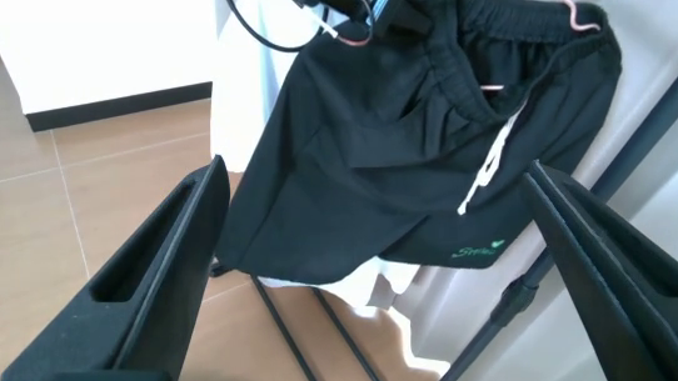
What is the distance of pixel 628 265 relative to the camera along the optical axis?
0.316 ft

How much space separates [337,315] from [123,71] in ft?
4.58

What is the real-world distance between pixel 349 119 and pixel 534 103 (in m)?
0.24

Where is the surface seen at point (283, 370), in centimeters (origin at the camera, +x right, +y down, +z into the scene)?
(-16.6, 53.8, 120.0)

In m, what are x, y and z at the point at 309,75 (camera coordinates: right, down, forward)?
(-0.031, -0.124, 0.433)

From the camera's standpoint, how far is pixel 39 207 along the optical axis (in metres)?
1.46

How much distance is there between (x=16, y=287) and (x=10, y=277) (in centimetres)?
4.7

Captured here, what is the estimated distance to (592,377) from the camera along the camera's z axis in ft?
2.60

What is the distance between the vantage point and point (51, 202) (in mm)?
1483

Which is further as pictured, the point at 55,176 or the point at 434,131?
the point at 55,176

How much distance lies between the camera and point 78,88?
5.624ft

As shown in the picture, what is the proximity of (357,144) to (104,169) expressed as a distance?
1.53m

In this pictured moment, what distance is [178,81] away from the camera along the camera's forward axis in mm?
1950

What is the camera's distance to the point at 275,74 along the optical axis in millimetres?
622

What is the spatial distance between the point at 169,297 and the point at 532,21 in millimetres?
470

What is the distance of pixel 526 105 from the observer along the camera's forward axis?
1.627ft

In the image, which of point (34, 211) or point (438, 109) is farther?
point (34, 211)

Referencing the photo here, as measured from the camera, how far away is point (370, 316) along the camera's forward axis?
1360mm

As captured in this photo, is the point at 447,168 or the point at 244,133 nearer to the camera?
the point at 447,168

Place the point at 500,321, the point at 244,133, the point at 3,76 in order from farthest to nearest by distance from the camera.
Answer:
the point at 3,76 > the point at 244,133 > the point at 500,321

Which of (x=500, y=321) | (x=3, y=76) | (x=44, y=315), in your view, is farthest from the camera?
(x=3, y=76)

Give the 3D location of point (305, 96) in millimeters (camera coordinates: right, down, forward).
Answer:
(-37, -105, 449)

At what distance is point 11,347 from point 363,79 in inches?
50.45
